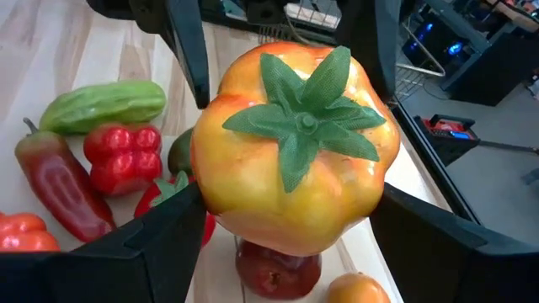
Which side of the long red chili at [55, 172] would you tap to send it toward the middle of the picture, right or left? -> left
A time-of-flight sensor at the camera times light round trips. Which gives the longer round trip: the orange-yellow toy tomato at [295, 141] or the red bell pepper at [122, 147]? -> the red bell pepper
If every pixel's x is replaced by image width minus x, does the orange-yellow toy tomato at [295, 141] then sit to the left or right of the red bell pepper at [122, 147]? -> left
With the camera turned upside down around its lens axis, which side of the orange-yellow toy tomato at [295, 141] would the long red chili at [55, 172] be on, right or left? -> right
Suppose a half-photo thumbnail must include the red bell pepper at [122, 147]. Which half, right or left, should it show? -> left
